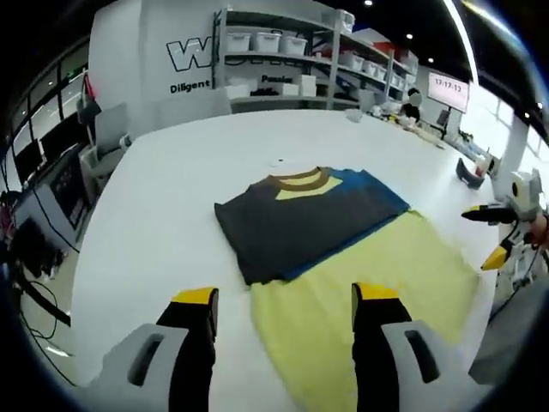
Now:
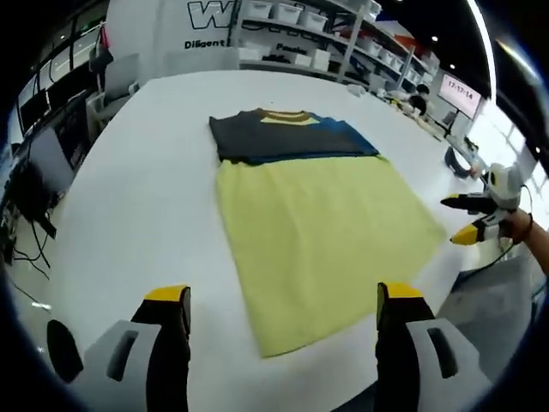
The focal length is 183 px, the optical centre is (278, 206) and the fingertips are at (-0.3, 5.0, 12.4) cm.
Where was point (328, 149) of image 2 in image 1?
[363, 226]
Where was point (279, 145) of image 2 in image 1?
[309, 239]
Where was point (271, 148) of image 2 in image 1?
[302, 248]
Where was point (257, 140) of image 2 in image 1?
[282, 237]
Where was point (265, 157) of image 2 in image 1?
[300, 266]
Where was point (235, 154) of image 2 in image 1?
[265, 274]
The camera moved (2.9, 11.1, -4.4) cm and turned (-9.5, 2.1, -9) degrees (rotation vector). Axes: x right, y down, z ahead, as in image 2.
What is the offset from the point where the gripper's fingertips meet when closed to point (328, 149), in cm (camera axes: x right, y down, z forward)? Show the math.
Same point in image 1: (363, 226)
Lens distortion: too large to triangulate
Estimated depth ~ 31.4 cm
Right of the camera ~ 9.2 cm
Down from the camera ~ -10.3 cm
From the fingertips = (right, down, depth) - fingertips = (9.2, -10.3, 31.4) - (-0.3, 5.0, 12.4) = (9.5, -15.3, 19.0) cm
If I closed now, would that point be between the fingertips? no
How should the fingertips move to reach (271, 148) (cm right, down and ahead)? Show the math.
Same point in image 1: (302, 248)
Lens distortion: small
Corrected for the turn = (302, 248) rotated by (9.5, -2.1, 9) degrees = (290, 220)
Parallax in y = 220 - 148 = 72 px
Pixels from centre = 220 - 206 = 14 px
Depth = (focal length * move down - pixels from centre * move ahead) / parallax = (183 * 11.1 - 14 * (-4.4)) / 72 = (2031.3 - (-61.6)) / 72 = 2092.9 / 72 = 29.1 cm
Right of the camera ~ -1.2 cm
Down from the camera ~ -9.4 cm
From the fingertips = (right, down, depth) - fingertips = (-1.2, -9.4, 29.1) - (-0.3, 5.0, 12.4) = (-0.9, -14.4, 16.7) cm
If I closed now, would that point be between the fingertips? no
